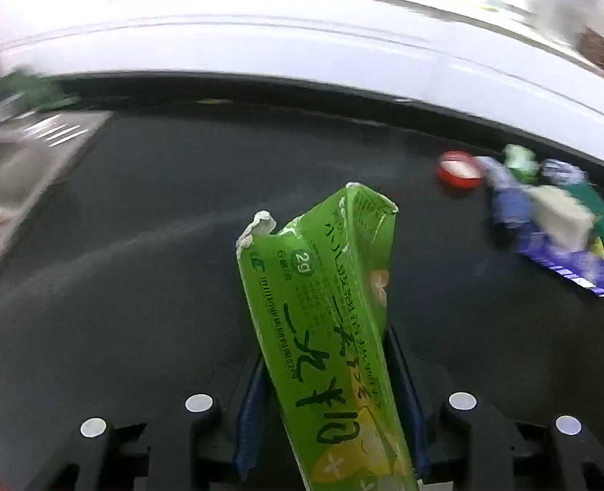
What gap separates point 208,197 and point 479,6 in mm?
396

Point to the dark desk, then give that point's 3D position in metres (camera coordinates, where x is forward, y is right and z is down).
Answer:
[150,247], at (0.310, -0.139, 0.001)

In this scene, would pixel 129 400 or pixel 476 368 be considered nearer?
pixel 129 400

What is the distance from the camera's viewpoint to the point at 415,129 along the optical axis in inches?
17.51

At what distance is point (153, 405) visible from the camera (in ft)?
0.739

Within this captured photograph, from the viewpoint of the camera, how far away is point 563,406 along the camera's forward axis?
0.753 ft

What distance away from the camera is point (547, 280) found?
31.1 centimetres

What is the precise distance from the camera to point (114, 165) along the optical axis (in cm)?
37.7

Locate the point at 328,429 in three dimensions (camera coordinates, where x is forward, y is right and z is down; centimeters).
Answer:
(9.0, 0.7, 5.1)

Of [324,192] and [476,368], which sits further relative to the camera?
[324,192]

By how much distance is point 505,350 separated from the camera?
26.4 centimetres

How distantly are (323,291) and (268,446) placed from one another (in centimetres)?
17.3

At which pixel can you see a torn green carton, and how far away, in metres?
(337,352), 0.094 metres

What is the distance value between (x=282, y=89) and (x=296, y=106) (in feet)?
0.099

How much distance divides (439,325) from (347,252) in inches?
8.71

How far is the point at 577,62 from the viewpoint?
1.037 feet

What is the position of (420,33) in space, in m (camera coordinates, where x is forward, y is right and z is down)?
(0.356, 0.136, -0.253)

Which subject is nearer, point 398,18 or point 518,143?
point 398,18

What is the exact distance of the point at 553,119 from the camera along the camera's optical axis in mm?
387
